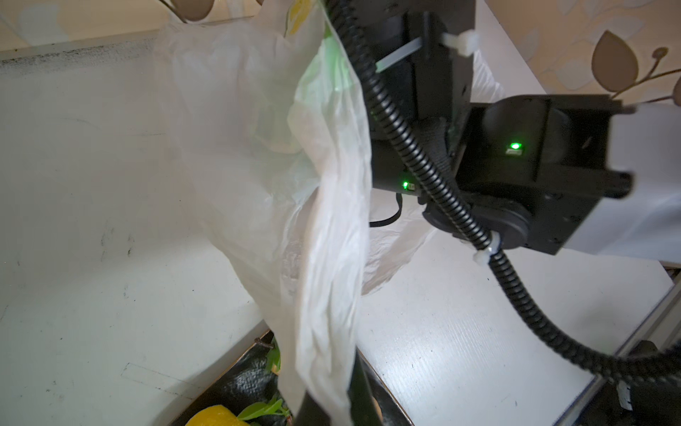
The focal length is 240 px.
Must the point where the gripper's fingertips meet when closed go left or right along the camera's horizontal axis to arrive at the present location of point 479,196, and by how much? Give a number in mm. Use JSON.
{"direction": "right", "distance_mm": 79}

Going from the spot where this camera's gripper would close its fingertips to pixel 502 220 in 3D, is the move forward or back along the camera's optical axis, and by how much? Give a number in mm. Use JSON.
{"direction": "forward", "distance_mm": 30}

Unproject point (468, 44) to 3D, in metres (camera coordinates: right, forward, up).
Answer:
(0.054, 0.100, 0.067)

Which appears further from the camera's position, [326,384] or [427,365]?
[427,365]

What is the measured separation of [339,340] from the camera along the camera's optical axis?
8.0 cm

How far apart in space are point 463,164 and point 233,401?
0.293m

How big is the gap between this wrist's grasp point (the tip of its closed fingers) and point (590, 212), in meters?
0.131

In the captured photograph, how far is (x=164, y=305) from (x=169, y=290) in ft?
0.048

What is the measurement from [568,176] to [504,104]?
2.28 inches

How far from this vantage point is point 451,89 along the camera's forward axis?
114 millimetres

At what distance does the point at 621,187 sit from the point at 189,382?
364 millimetres

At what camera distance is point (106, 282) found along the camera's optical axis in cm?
25.6

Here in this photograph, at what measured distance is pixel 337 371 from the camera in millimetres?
72

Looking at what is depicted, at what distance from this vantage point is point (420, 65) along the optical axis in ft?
0.360

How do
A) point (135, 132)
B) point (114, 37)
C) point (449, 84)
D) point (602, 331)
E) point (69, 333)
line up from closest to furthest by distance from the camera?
point (449, 84), point (69, 333), point (135, 132), point (114, 37), point (602, 331)

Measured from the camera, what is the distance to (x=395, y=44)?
0.102m

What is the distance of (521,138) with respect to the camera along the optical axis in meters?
0.131

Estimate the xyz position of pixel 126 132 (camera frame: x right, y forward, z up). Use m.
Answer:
(-0.272, 0.302, 0.096)

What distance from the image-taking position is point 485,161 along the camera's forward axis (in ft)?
0.440

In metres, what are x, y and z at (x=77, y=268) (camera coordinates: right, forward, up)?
(-0.282, 0.254, -0.056)

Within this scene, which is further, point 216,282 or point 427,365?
point 427,365

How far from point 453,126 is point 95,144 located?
0.398 m

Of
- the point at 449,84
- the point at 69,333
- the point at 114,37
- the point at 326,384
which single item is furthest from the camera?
the point at 114,37

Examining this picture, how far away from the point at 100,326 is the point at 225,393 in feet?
0.478

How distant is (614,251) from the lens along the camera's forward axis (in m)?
0.124

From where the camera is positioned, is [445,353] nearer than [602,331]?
Yes

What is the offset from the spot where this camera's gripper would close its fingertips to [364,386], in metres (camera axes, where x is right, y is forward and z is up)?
(0.008, -0.026, 0.005)
